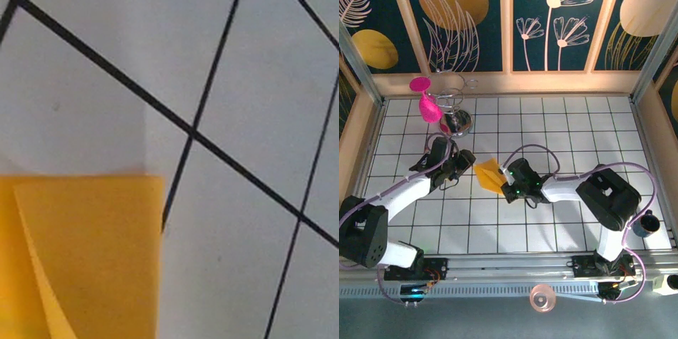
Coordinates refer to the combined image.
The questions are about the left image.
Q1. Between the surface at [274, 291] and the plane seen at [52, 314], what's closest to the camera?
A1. the plane seen at [52, 314]

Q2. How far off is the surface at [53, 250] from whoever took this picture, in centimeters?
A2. 19.6 cm

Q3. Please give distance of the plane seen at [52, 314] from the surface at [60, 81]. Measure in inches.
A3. 3.2 in

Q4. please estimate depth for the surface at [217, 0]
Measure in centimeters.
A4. 25.7 cm

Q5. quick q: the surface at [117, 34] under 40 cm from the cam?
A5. yes

